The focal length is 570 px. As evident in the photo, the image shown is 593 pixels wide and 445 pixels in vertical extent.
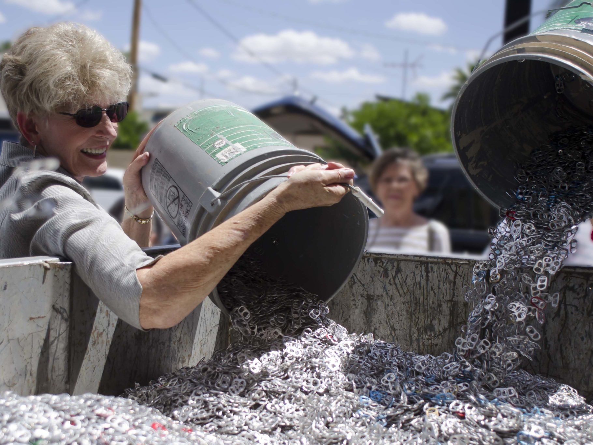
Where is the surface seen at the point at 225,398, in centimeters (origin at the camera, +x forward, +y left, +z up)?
(194, 24, -59)

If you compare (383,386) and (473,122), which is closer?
(383,386)

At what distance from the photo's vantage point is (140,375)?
2.14 metres

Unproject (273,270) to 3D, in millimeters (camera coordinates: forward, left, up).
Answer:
(2601, 106, -219)

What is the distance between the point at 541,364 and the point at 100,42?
2102mm

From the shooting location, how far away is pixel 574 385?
2247mm

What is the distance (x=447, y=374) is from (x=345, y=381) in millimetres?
395

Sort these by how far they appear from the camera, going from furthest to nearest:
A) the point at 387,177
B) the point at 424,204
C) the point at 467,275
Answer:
1. the point at 424,204
2. the point at 387,177
3. the point at 467,275

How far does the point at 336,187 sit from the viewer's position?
6.42 feet

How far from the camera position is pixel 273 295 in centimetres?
234

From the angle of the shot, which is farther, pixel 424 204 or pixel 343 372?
pixel 424 204

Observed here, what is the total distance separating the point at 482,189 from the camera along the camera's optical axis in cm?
248

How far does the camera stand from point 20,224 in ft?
5.94

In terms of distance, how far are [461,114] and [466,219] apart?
4766 millimetres

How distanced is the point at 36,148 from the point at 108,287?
67 cm

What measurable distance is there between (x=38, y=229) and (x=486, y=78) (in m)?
1.83

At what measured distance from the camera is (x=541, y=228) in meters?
2.21

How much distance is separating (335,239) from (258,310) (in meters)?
0.46

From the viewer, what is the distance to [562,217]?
2.17 meters

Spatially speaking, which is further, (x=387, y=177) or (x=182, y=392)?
(x=387, y=177)

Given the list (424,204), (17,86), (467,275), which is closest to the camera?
(17,86)

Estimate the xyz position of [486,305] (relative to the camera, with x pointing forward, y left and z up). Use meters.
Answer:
(2.18, -0.72, -0.32)

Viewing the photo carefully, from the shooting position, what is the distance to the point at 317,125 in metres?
9.76
